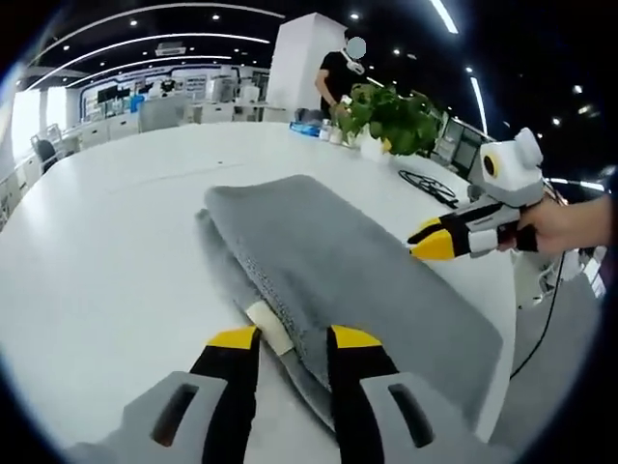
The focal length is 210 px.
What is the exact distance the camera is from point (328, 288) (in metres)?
0.149

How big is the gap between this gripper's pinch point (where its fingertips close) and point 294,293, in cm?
1.8

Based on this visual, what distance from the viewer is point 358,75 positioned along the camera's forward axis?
3.863 ft

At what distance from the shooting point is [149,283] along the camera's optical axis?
140mm

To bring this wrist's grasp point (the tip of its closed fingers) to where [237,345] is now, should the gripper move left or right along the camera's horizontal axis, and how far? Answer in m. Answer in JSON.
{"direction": "left", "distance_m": 0.028}

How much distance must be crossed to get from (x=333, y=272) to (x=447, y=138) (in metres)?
6.972

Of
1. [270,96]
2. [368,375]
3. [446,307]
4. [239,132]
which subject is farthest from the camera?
[270,96]

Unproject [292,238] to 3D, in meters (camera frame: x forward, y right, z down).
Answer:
(0.186, -0.009, 0.002)

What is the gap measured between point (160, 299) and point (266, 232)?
0.113 m

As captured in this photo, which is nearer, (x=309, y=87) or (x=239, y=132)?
(x=239, y=132)

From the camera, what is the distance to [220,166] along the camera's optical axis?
1.184 ft

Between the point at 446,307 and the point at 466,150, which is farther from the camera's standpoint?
the point at 466,150

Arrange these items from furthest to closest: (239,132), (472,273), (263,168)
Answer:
(239,132) → (263,168) → (472,273)

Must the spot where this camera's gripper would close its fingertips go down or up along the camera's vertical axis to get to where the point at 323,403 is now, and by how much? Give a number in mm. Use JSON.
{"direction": "down", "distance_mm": 52}

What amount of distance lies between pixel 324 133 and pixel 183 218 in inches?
27.19

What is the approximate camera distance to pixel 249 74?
4838 mm

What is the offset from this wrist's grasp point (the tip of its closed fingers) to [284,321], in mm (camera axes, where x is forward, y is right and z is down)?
(0, -9, 5)

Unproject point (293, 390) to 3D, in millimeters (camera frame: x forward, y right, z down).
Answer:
(103, -6, 98)

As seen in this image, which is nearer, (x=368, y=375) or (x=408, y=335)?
(x=368, y=375)

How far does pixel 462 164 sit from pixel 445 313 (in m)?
6.703

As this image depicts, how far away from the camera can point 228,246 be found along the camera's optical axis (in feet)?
0.570

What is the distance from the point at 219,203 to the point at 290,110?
3144 millimetres

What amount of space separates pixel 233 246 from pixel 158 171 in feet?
0.951

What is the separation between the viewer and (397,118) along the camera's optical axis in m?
0.509

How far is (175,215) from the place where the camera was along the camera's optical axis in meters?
0.220

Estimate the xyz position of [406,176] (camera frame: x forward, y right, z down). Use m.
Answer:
(0.591, 0.342, -0.194)

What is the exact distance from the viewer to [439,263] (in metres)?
0.246
